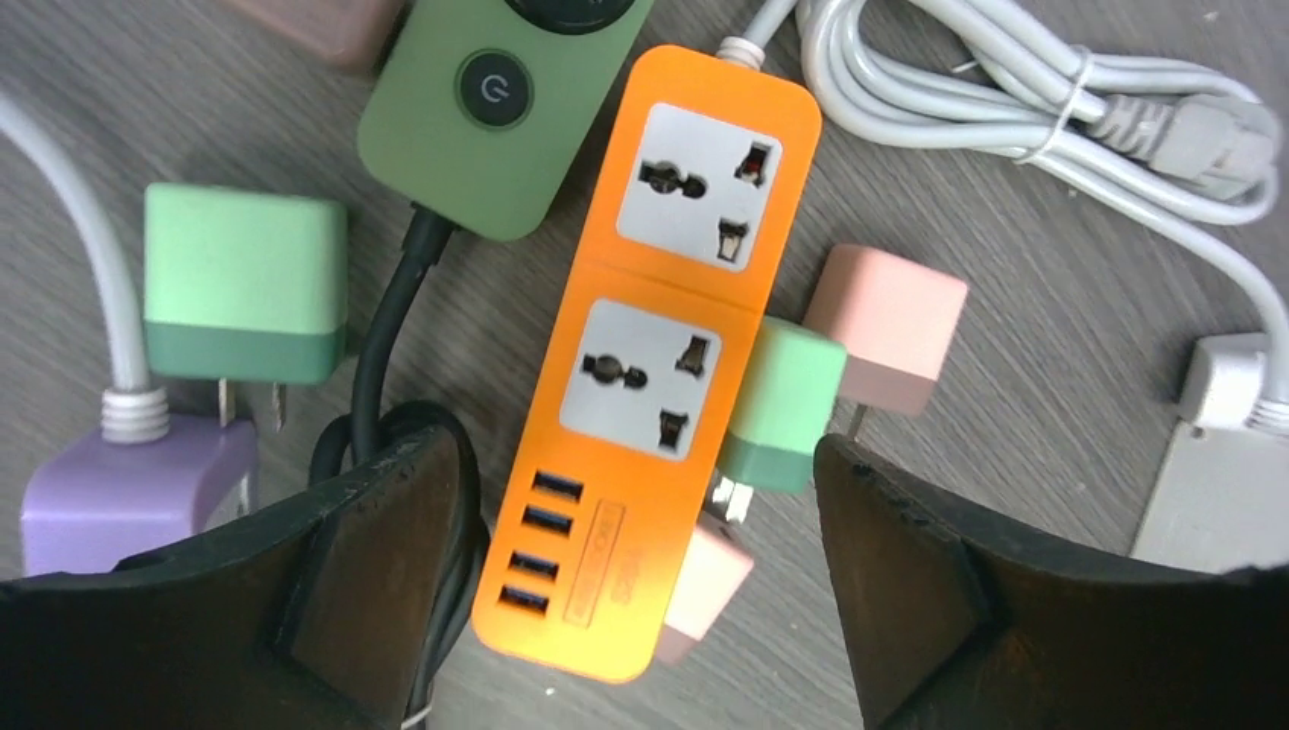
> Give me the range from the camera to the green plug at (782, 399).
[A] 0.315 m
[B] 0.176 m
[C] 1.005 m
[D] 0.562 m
B
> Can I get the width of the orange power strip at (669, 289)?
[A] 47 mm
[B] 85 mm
A
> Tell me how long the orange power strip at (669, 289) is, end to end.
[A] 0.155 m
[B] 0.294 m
A
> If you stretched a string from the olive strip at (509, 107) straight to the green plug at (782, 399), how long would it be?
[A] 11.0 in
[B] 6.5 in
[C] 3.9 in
C
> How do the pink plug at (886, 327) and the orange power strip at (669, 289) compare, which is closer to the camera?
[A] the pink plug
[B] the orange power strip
B
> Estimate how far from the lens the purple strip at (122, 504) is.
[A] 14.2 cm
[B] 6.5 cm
A
